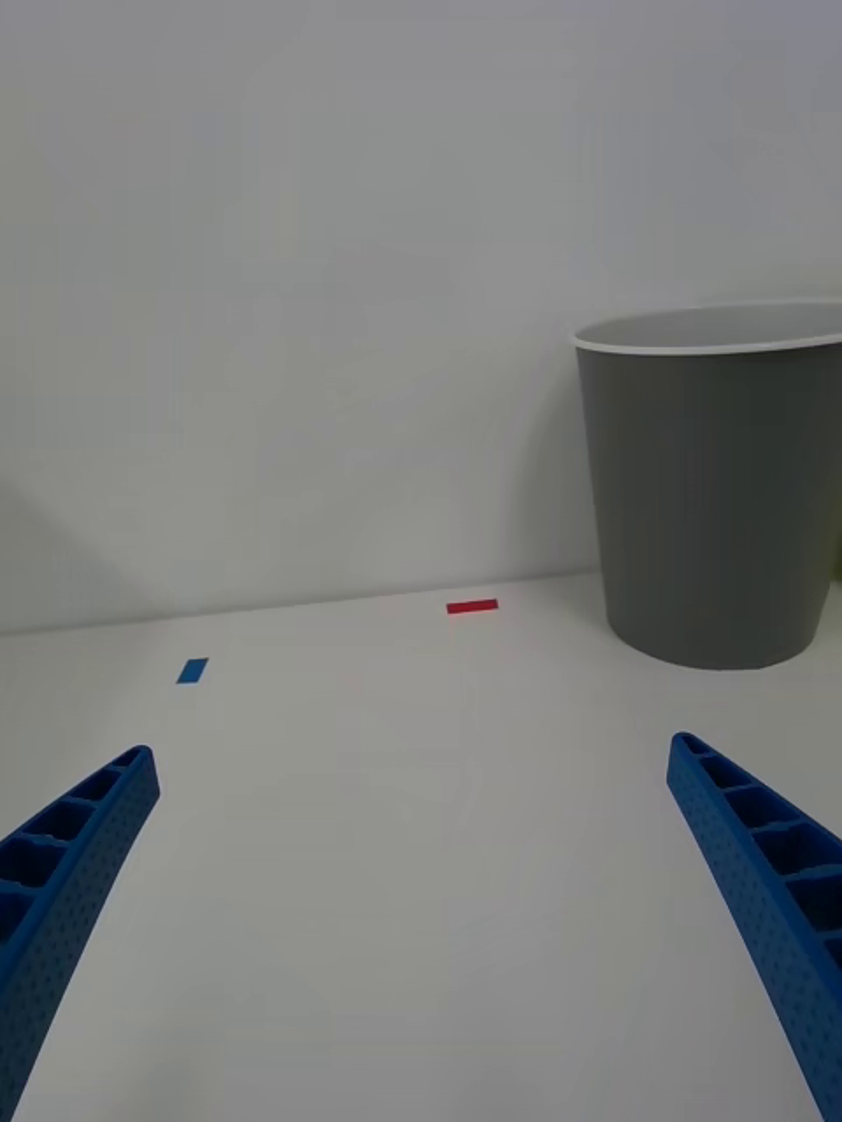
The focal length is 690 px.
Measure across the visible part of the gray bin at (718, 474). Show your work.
Actual size ≈ 28.3 cm
Edges: (707, 309), (707, 667)
Size in the image = 667 - 309 = 358 px
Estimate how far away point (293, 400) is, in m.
0.58
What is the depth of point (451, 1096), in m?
0.27
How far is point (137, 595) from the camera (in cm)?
66.1
